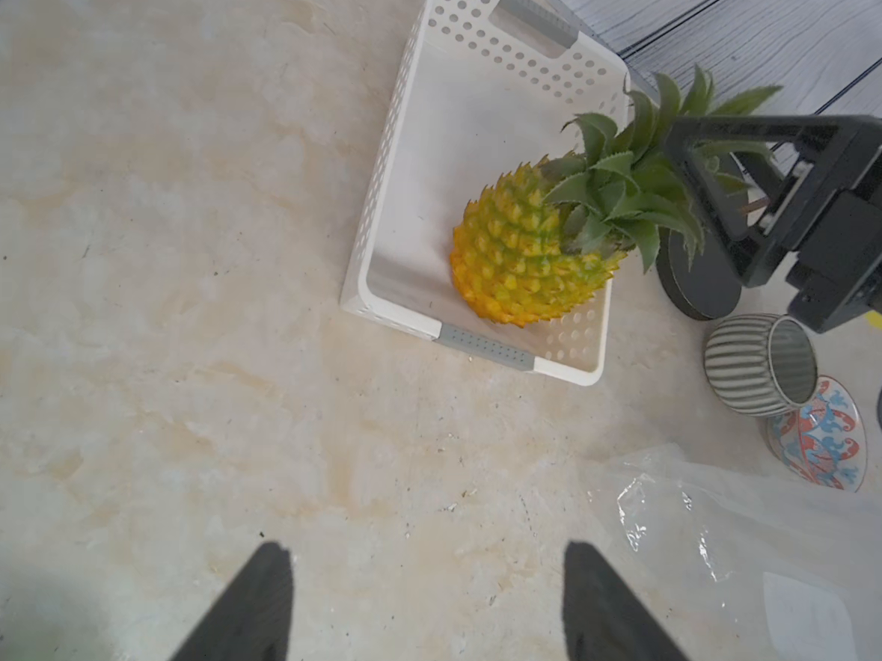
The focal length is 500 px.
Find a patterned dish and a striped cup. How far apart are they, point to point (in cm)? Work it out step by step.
Patterned dish: at (819, 436), depth ≈ 53.6 cm
Striped cup: at (759, 365), depth ≈ 49.0 cm
Difference in the image plane ≈ 12.4 cm
Depth difference = 53.6 - 49.0 = 4.6 cm
Straight-line distance = √(difference in the image plane² + depth difference²) = √(12.4² + 4.6²) = 13.2 cm
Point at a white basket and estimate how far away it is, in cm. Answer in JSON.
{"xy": [400, 111], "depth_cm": 35.9}
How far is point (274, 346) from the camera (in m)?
0.37
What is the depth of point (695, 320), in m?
0.57
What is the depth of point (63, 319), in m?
0.31
